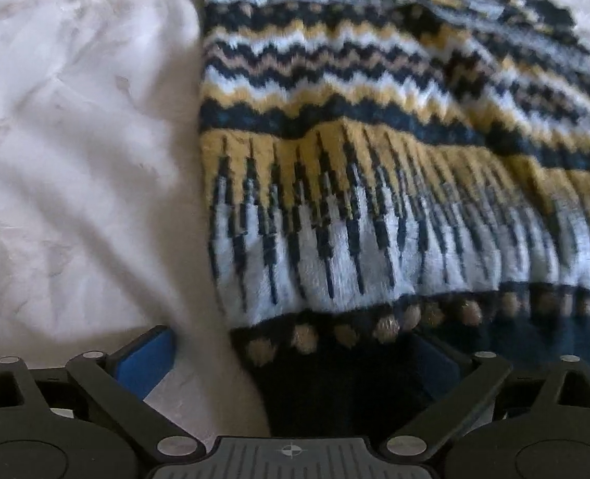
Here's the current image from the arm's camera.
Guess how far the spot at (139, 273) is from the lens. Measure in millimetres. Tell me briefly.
The spot at (139, 273) lies at roughly 147 millimetres from the camera.
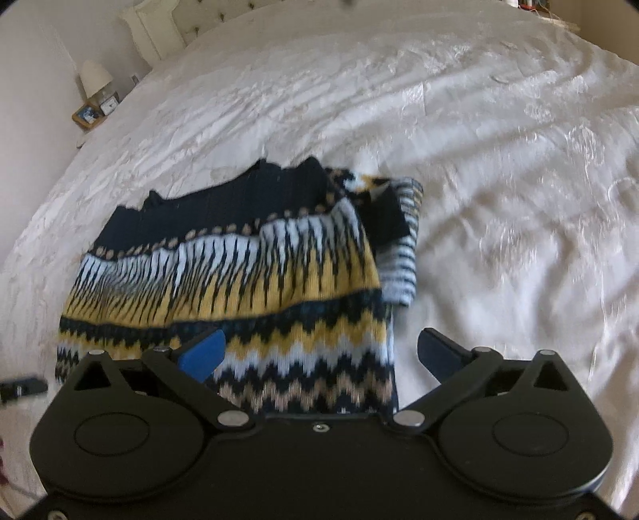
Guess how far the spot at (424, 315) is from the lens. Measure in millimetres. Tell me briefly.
The spot at (424, 315) lies at roughly 184 millimetres from the camera.
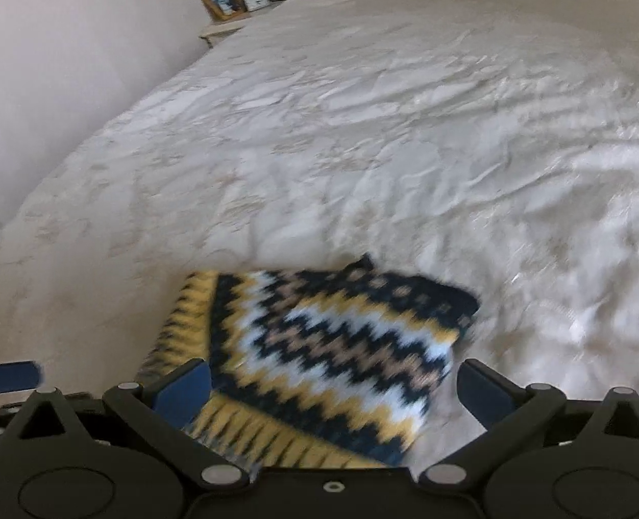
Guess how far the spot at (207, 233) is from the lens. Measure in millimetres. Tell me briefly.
The spot at (207, 233) lies at roughly 417 millimetres from the camera.
